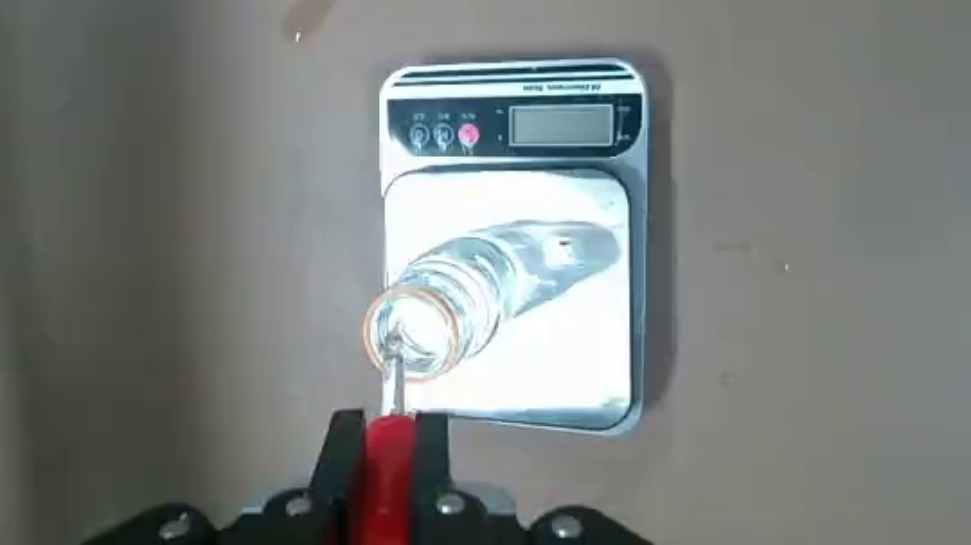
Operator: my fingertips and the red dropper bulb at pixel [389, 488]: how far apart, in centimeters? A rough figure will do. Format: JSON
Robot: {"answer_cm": 2}
